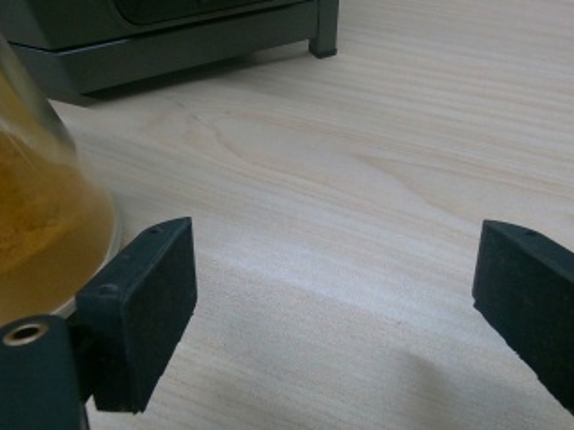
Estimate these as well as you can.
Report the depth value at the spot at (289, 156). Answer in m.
0.146 metres
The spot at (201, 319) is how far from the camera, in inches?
4.1 inches
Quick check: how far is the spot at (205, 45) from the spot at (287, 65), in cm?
4.4 centimetres
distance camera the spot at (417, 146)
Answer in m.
0.151 metres
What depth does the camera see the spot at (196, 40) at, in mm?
160 millimetres
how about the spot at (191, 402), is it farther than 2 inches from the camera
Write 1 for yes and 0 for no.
1
